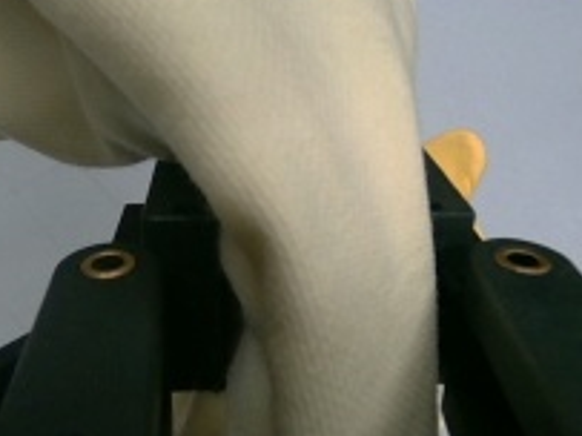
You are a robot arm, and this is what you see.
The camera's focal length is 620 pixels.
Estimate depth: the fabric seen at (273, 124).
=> Estimated at 7.4 cm.
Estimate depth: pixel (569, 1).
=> Estimated at 45.7 cm.
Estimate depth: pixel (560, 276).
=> Estimated at 7.9 cm.
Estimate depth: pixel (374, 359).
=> Estimated at 7.3 cm.
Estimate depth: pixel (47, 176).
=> Estimated at 25.4 cm.
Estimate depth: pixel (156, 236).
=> Estimated at 8.4 cm.
